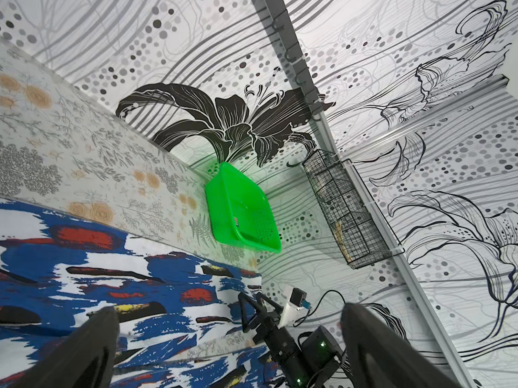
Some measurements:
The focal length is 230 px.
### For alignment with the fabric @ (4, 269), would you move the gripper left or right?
left

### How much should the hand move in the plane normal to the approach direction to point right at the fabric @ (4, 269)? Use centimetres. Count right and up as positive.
[-26.9, -12.6]

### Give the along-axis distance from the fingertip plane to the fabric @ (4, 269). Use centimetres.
14.3

